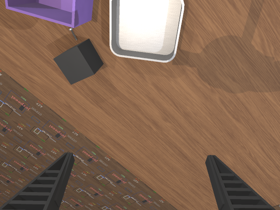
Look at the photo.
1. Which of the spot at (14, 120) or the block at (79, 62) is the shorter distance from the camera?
The block at (79, 62).
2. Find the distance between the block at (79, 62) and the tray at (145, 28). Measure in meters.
0.143 metres.
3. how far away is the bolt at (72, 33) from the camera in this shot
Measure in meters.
0.414 metres.
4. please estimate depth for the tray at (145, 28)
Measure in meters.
0.390 metres.
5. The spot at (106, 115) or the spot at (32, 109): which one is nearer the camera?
The spot at (106, 115).
